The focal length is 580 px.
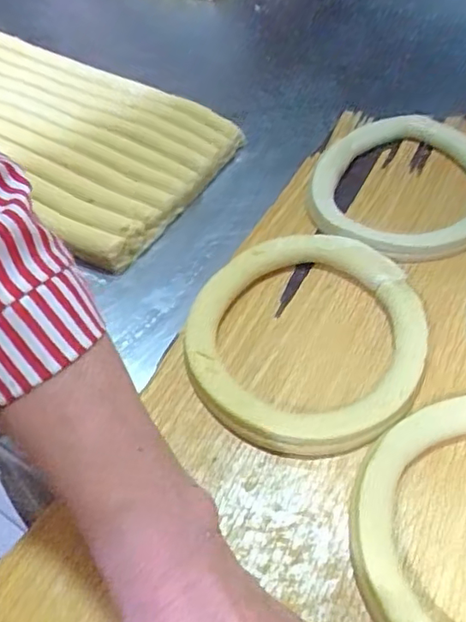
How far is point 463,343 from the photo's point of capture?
0.37m

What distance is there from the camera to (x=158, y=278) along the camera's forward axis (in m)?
0.43

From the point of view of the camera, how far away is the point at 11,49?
61.1cm

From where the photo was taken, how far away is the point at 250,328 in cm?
38.8

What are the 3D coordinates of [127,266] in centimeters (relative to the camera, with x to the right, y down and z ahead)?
(-7.9, -3.4, 43.5)

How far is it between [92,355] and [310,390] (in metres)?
0.17

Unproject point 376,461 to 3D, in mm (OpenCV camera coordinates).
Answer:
(80, 83, 318)

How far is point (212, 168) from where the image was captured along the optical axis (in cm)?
47.5

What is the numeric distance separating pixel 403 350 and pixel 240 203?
0.616ft

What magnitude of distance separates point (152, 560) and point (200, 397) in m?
0.14

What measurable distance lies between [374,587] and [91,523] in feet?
0.48

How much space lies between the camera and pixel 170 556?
220 mm

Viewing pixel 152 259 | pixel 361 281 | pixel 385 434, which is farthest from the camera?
pixel 152 259

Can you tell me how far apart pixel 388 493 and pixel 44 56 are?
53.3 centimetres

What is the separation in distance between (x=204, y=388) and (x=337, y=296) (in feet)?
0.39

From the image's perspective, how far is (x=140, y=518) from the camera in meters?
0.22

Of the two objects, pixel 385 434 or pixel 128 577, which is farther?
pixel 385 434

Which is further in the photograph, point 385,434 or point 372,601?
point 385,434

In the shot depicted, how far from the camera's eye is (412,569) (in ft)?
0.96

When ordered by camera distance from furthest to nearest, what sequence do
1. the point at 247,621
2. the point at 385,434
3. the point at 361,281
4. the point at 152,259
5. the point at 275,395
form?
the point at 152,259 → the point at 361,281 → the point at 275,395 → the point at 385,434 → the point at 247,621

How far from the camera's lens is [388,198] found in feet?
1.50

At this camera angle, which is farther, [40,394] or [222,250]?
[222,250]

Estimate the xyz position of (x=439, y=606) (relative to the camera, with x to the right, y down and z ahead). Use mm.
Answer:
(101, 145, 281)
